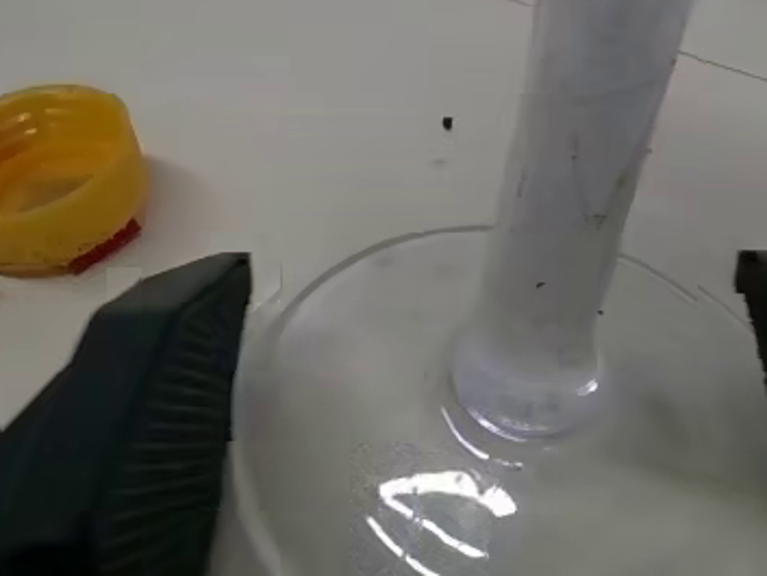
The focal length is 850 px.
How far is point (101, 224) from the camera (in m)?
0.121
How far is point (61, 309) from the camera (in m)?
0.118
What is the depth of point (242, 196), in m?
0.135
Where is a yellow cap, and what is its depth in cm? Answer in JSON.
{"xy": [35, 177], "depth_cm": 13.0}
